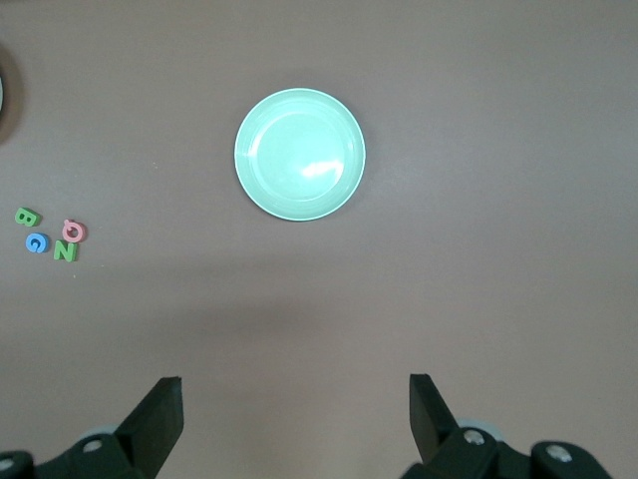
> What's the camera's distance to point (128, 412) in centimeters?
64.6 cm
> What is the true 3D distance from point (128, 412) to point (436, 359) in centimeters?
52.4 cm
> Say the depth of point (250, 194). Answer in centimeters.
59.4 cm
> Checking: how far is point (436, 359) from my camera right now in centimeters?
63.3 cm
